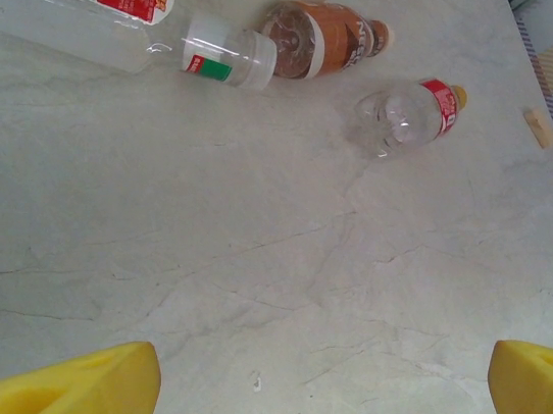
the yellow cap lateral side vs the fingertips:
right
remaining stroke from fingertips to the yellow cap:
36.7 centimetres
